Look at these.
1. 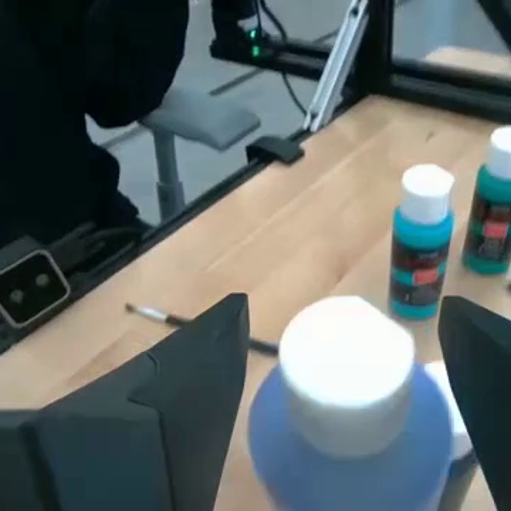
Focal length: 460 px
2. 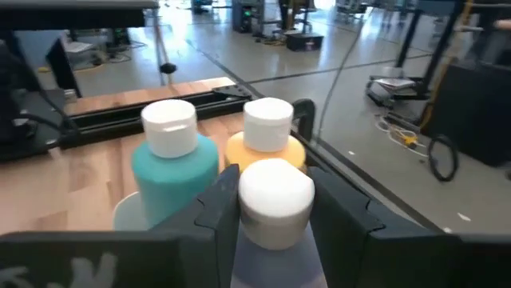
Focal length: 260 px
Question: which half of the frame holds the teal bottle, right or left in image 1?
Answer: right

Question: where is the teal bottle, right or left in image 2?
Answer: left

